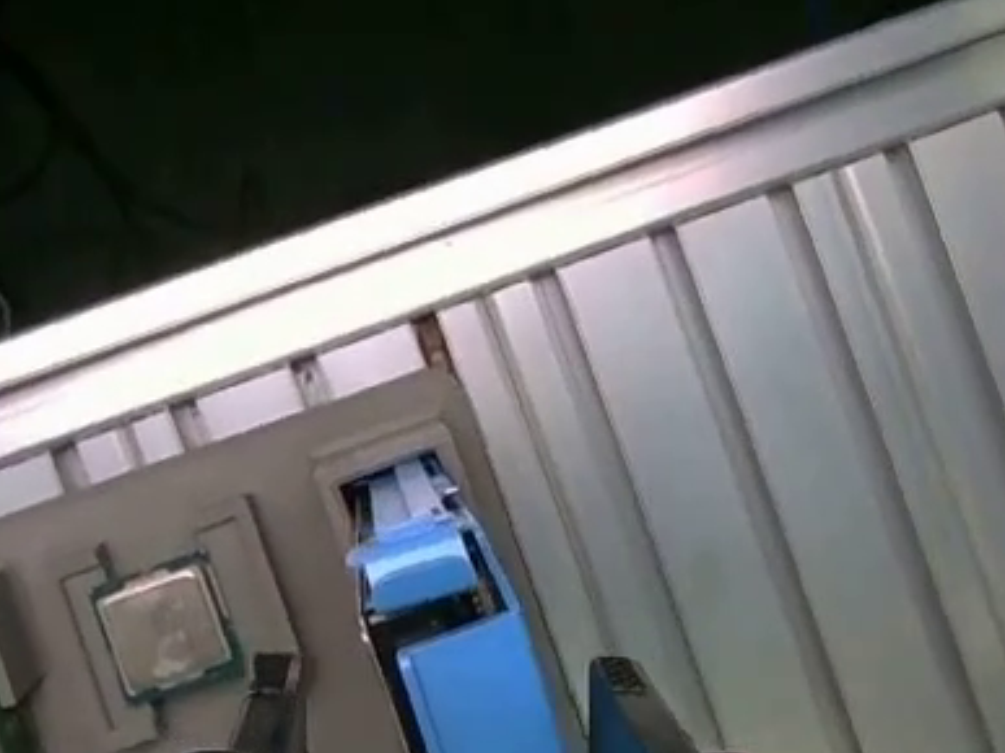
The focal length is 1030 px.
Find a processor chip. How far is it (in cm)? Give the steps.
Pixel: (162, 619)
Opposite edges: (112, 649), (220, 612)
Apparent size = √((220 − 112)² + (649 − 612)²) = 114 px
Real size ≈ 3.4 cm
Distance = focal length × real size / apparent size = 1030 × 3.4 / 114 = 30.7 cm
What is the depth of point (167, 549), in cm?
30.9
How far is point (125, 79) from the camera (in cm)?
116.0
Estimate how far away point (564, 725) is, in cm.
31.9
